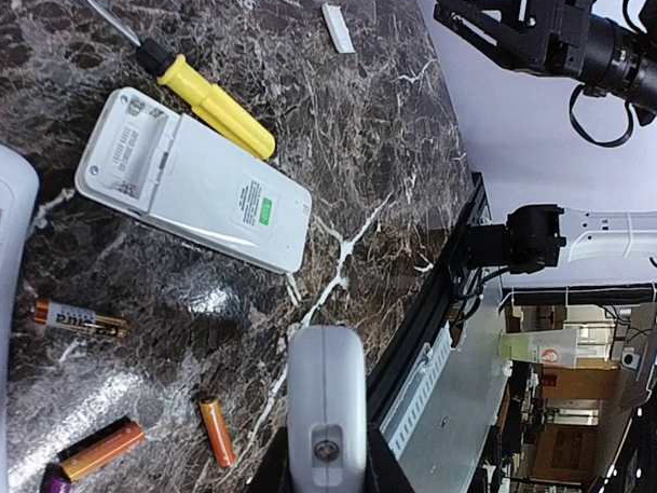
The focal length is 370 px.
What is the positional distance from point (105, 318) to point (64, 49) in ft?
0.413

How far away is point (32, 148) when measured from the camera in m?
0.117

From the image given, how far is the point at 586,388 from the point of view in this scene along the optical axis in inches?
156.11

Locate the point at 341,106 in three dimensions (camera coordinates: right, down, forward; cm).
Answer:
(1.1, -11.9, 30.0)

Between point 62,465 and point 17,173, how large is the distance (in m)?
0.122

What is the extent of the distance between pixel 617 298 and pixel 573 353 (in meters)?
0.151

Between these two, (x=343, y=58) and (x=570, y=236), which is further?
(x=570, y=236)

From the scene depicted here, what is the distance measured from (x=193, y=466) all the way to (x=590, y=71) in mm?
360

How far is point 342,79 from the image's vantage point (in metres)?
0.305

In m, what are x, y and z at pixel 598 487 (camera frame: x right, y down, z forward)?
(2.013, 1.781, 1.829)

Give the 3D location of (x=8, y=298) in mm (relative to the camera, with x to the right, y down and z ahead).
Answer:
(-116, 19, 98)

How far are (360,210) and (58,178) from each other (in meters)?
0.235

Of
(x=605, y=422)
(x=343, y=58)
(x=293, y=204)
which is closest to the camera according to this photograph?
(x=293, y=204)

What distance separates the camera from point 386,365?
0.338 meters

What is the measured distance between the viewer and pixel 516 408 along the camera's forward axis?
2.807m

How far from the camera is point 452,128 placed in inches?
21.79

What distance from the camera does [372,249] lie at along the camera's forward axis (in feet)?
1.067

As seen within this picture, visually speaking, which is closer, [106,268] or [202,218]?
[106,268]

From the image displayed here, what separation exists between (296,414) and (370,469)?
20 mm

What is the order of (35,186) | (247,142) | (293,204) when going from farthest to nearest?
(293,204) → (247,142) → (35,186)

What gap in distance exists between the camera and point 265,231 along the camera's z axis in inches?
7.94

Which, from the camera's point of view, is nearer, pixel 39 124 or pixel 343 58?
pixel 39 124

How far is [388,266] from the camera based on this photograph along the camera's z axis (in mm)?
349
